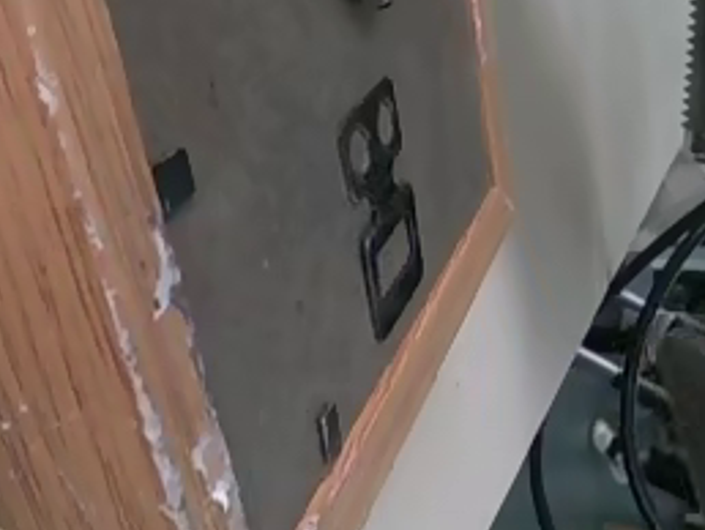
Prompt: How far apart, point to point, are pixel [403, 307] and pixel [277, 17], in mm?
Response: ~53mm

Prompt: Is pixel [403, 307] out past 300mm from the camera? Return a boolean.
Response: false

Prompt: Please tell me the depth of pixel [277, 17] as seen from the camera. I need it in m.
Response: ~0.115m

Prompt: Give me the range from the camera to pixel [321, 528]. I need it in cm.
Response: ~12.3cm

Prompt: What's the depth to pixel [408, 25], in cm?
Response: ~15.1cm

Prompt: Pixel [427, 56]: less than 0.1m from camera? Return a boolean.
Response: false

